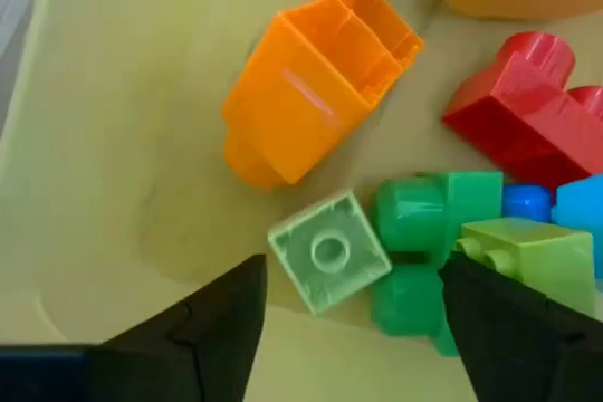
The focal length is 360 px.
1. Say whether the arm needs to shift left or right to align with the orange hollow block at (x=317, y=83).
left
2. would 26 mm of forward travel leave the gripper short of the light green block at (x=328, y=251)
no
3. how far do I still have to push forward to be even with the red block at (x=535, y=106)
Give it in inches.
roughly 1.0 in
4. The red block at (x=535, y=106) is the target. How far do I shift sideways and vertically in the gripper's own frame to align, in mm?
60 mm to the right, 46 mm up
